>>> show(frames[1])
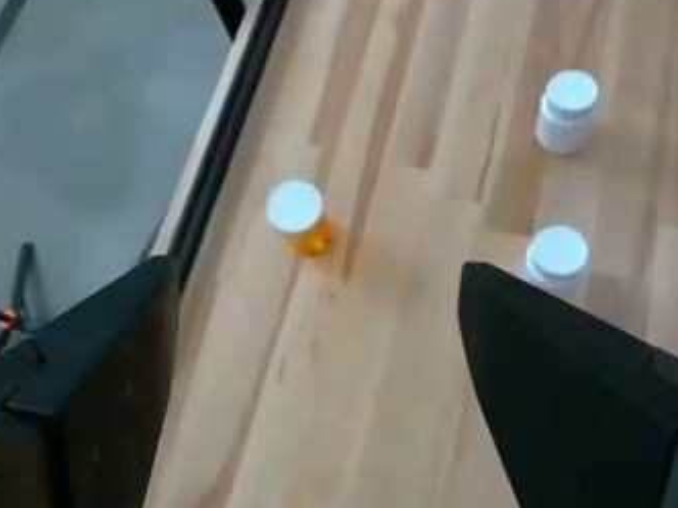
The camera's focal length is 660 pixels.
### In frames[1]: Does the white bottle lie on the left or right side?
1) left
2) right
2)

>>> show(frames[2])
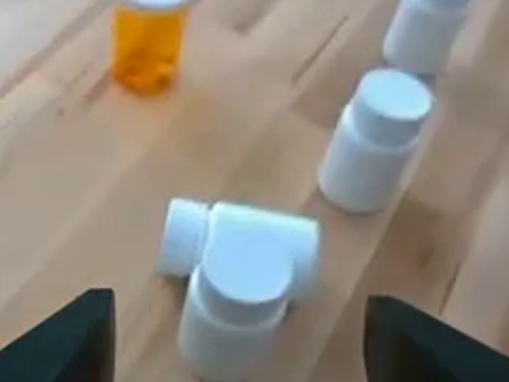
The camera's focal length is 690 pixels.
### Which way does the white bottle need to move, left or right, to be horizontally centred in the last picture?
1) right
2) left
2)

